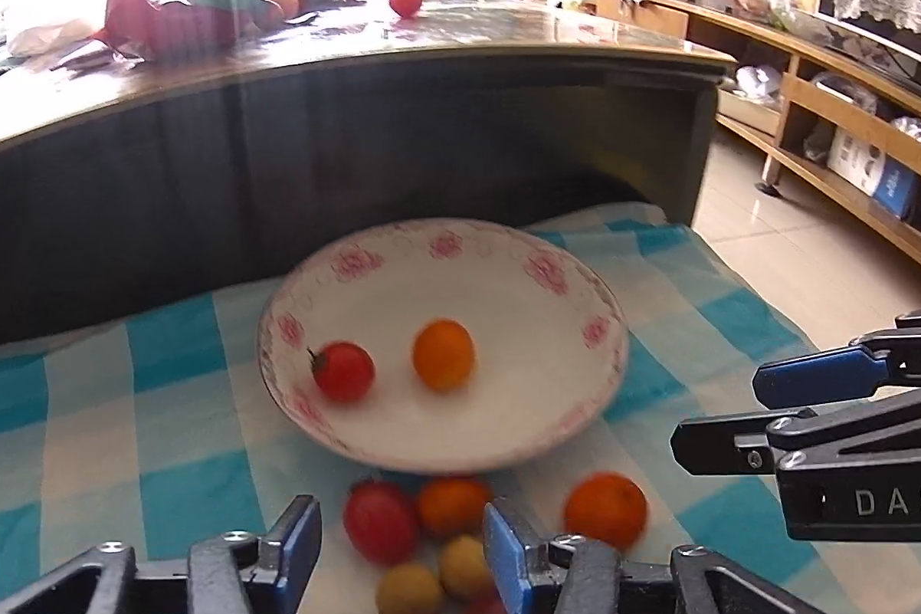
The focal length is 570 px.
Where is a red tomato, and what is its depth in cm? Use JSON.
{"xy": [381, 514], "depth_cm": 21.8}
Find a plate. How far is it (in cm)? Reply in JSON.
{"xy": [542, 320], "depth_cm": 30.8}
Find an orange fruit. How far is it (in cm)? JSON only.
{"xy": [607, 507], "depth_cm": 20.7}
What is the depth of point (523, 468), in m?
0.256
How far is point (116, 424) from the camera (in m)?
0.278
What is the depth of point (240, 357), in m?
0.310
